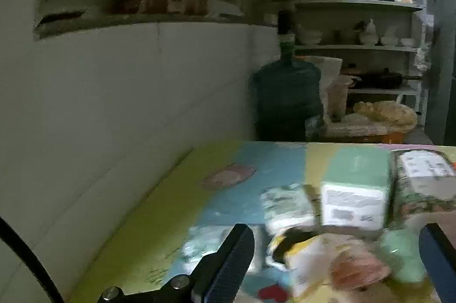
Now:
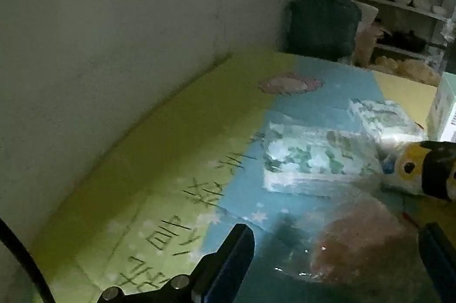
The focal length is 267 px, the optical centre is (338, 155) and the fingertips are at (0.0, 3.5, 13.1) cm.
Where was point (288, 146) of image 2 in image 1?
[194, 245]
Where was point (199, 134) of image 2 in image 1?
[156, 233]
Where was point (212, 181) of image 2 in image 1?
[161, 268]
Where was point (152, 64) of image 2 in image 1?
[121, 182]
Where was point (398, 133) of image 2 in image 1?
[285, 219]
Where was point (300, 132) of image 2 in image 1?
[204, 234]
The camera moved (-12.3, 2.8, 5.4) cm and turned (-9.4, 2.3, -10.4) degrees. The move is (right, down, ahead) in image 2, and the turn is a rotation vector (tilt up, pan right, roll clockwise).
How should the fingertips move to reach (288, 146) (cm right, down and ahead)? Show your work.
Match in image 1: (194, 245)
Lens distortion: too large to triangulate
Depth by eye ≈ 16.4 cm
Right of the camera = (x - centre x) × depth / focal length = (288 - 338) × 16.4 / 267 = -3.1 cm
Down from the camera = (y - centre y) × depth / focal length = (146 - 155) × 16.4 / 267 = -0.6 cm
Offset = (right, down, depth) - fingertips = (-3.1, -0.6, 16.4) - (0.0, 3.5, 13.1) = (-3.1, -4.1, 3.3) cm
Between the fingers? no
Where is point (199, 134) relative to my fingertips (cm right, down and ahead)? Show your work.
Match in image 1: (156, 233)
Lens distortion: too large to triangulate
Depth by eye ≈ 20.4 cm
Right of the camera ≈ -11.8 cm
Down from the camera ≈ -1.8 cm
Offset = (right, down, depth) - fingertips = (-11.8, -1.8, 20.4) - (0.0, 3.5, 13.1) = (-11.8, -5.3, 7.3) cm
Between the fingers? no
